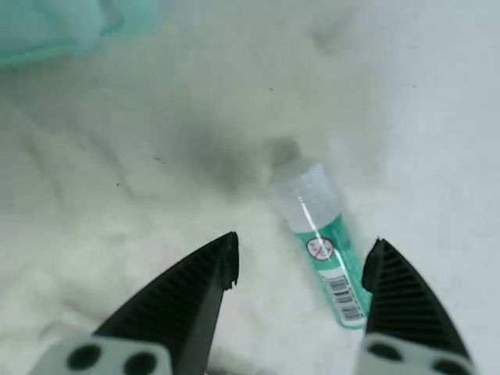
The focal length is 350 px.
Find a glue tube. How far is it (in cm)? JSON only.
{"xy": [302, 191], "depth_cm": 14.6}
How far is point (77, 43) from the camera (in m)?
0.13
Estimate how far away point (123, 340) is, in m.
0.08
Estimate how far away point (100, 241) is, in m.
0.15
